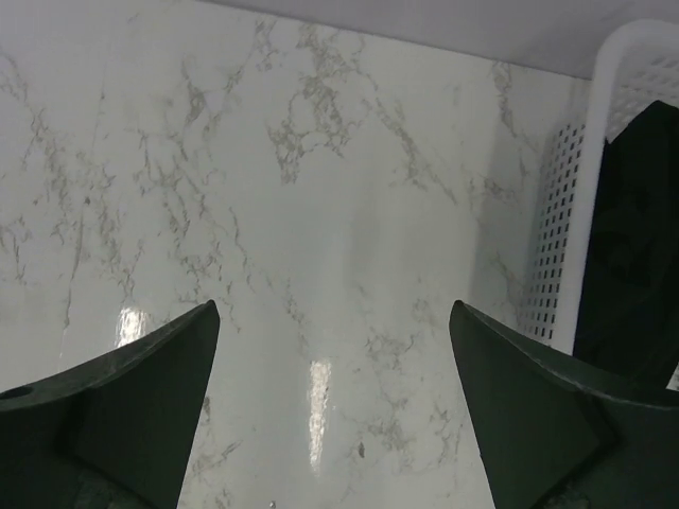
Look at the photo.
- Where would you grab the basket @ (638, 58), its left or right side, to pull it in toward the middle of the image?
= left
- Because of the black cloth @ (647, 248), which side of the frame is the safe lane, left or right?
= left
